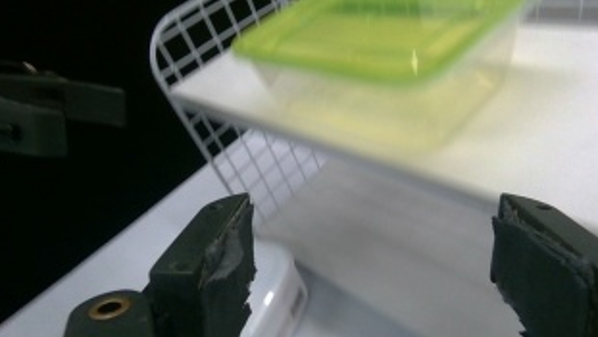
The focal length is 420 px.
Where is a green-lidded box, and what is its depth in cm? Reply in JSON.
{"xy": [379, 58], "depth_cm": 19.2}
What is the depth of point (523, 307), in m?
0.09
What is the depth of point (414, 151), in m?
0.21
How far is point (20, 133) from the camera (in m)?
0.21
